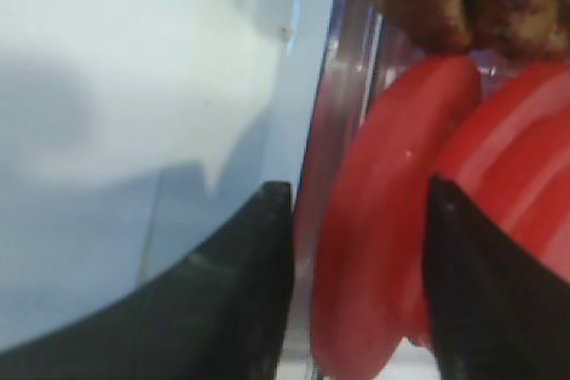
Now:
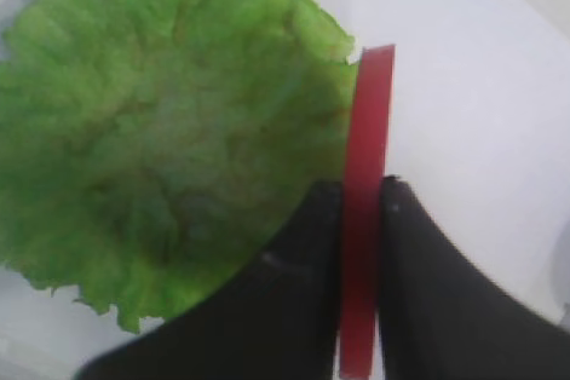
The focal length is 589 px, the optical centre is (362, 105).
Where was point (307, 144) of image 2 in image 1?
out of view
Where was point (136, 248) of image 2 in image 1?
out of view
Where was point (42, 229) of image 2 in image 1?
out of view
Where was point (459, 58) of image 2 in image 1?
out of view
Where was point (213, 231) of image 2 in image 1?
out of view
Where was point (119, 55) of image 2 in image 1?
out of view
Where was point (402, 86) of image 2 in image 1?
out of view
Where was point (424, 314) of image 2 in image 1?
on the gripper
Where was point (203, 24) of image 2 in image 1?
out of view
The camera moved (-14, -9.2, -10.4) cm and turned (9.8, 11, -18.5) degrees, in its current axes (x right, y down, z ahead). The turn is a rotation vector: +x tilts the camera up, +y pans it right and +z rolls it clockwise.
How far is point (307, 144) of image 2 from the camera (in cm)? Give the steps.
In image 1: out of view, so can't triangulate
Depth ≈ 19.4 cm
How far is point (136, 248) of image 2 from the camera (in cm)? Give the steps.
In image 1: out of view, so can't triangulate
Depth ≈ 18.1 cm
